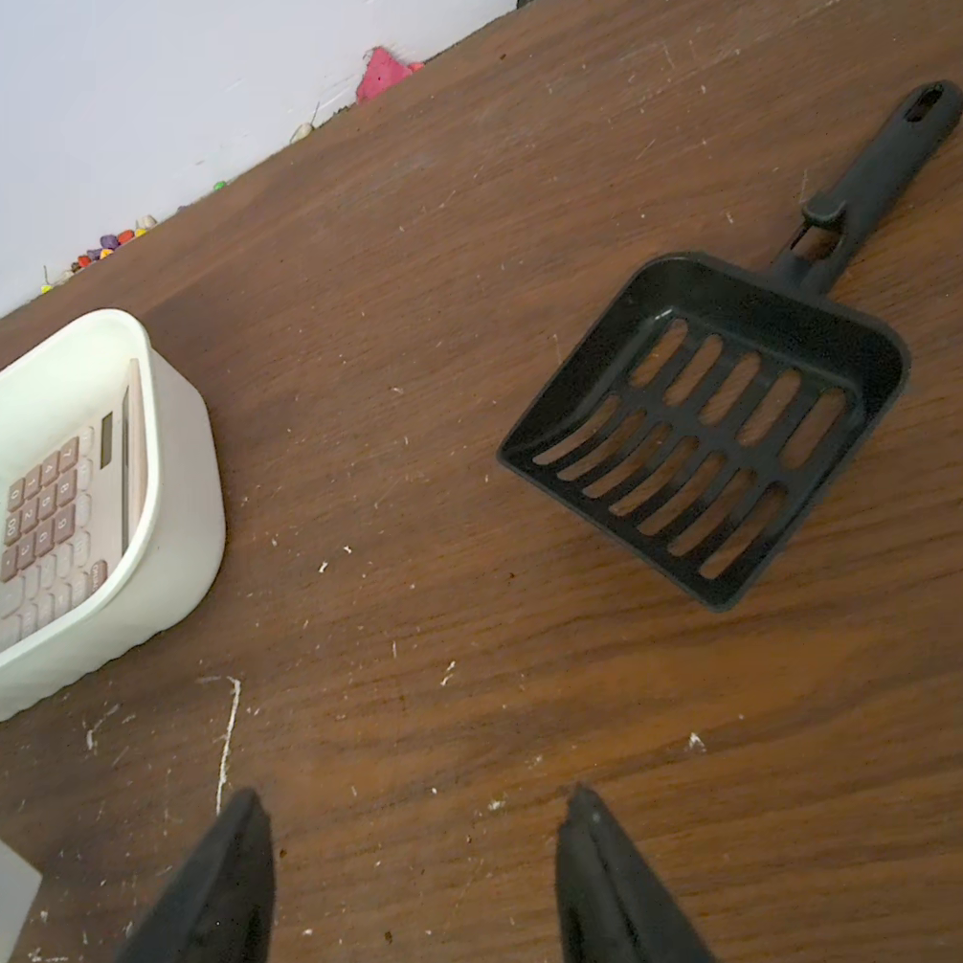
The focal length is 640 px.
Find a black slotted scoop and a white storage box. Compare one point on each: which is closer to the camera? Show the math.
Black slotted scoop: pixel (712, 426), depth ~ 25.0 cm
White storage box: pixel (121, 645), depth ~ 31.3 cm
Comparison: 25.0 < 31.3
Closer to the camera: black slotted scoop
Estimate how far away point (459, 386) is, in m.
0.312
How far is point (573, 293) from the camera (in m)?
0.307
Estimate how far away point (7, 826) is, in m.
0.325
